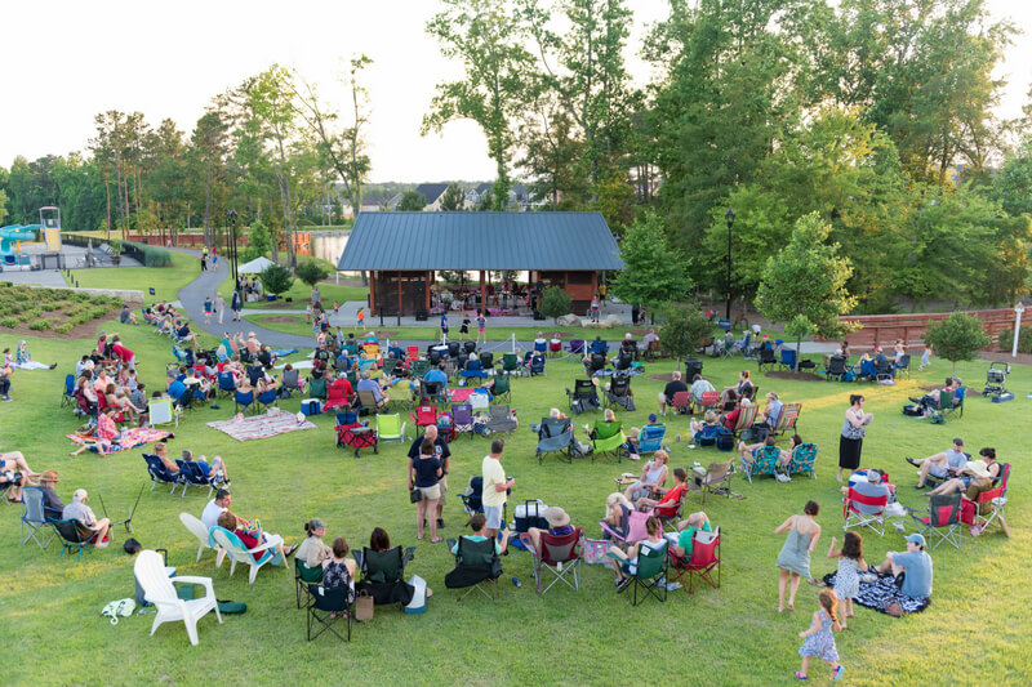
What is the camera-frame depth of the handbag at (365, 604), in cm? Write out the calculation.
Opposite edges: (364, 591), (364, 621)
Actual span across the view ≈ 34.4 cm
Apparent span = 621 - 591 = 30 px
Focal length ≈ 700 px
Distance = focal length · actual span / apparent span = 700 · 34.4 / 30 = 802.7 cm
